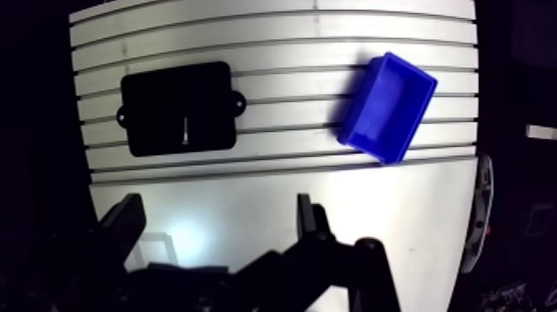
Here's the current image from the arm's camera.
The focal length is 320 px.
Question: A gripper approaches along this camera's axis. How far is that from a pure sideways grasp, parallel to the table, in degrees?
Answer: 77

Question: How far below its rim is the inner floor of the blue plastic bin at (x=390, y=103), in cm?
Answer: 7.1

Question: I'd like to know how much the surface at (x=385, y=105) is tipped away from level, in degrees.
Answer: 2

